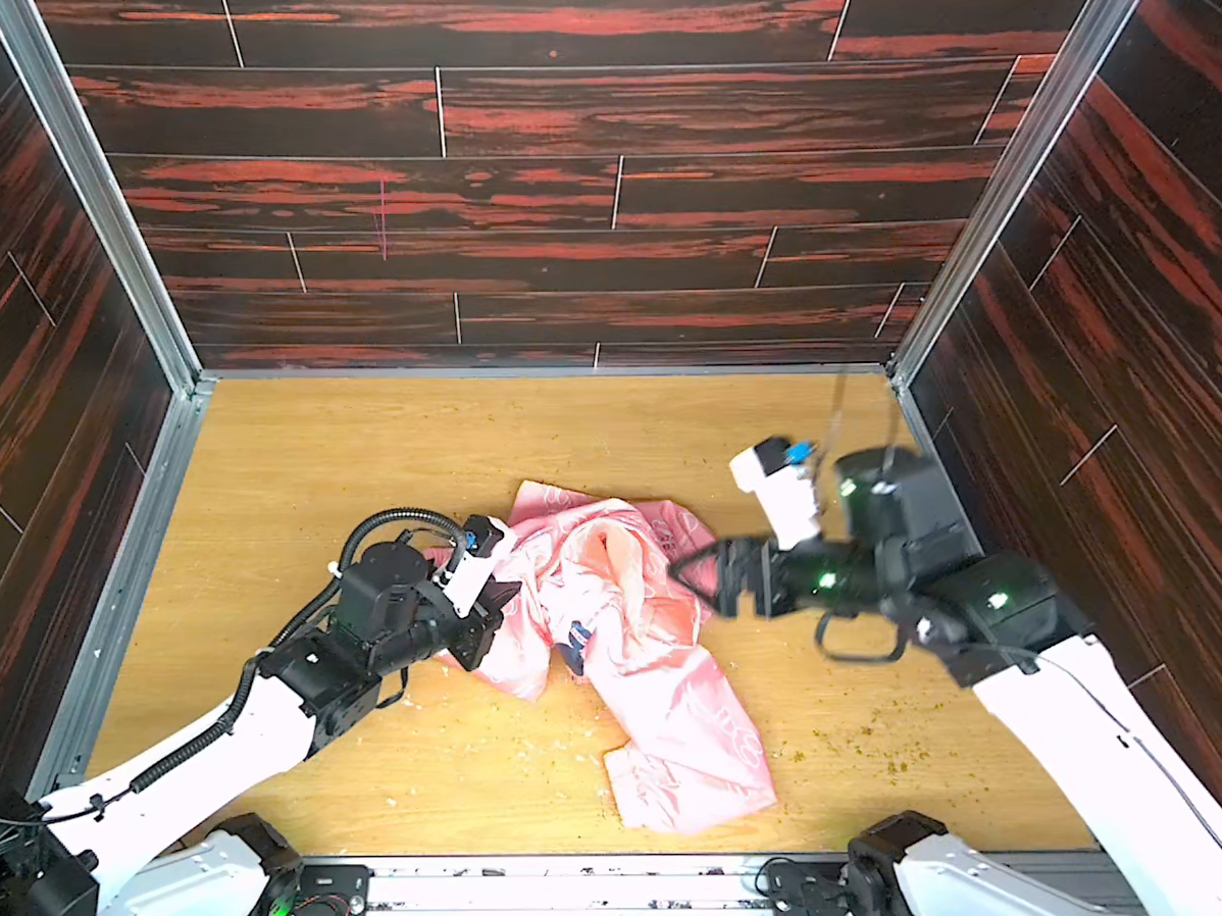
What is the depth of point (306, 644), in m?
0.63
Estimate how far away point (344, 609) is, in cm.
61.4
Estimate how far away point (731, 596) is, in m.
0.60
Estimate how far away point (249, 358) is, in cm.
124.9
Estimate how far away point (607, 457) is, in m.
1.12
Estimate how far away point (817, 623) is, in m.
0.61
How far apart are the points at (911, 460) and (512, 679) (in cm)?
50.3
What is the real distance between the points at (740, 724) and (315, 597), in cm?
48.3
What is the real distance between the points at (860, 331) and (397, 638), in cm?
93.1
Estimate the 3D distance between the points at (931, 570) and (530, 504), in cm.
56.9
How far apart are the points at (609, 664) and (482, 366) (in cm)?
63.6
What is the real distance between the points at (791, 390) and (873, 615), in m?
0.71
